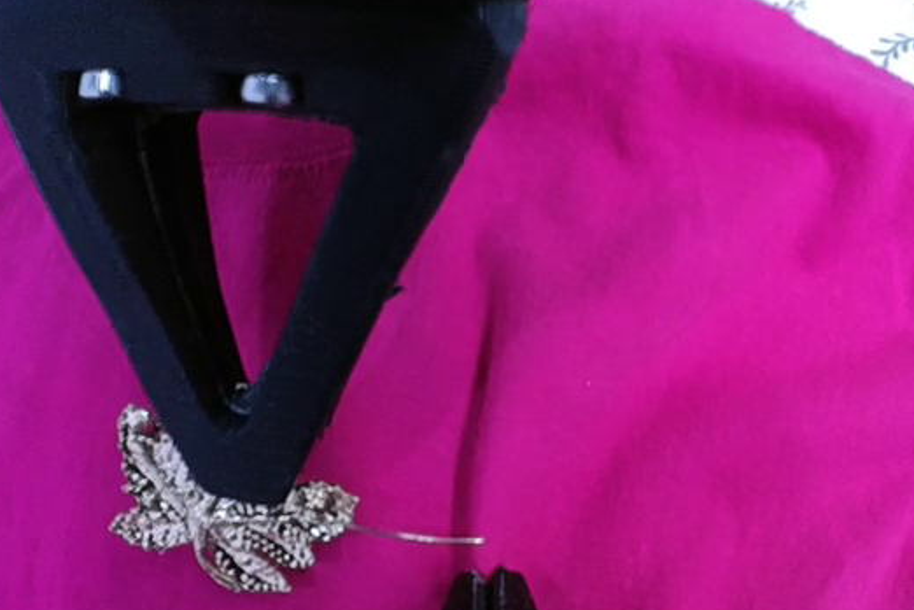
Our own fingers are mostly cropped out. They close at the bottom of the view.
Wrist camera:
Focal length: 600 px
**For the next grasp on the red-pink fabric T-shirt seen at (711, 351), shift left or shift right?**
right

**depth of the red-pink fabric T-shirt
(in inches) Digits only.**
4.2

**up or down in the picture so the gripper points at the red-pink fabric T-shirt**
up

